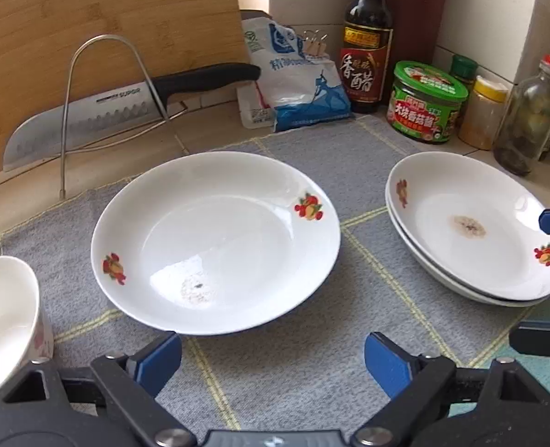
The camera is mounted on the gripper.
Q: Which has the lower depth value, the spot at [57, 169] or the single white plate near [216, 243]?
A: single white plate near [216, 243]
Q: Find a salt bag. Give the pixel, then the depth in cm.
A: [301, 80], 39 cm
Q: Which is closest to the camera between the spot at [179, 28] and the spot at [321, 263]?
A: spot at [321, 263]
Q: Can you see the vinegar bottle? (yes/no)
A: Yes
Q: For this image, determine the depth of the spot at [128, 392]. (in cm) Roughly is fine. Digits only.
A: 7
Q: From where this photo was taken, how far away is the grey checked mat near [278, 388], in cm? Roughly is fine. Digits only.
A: 19
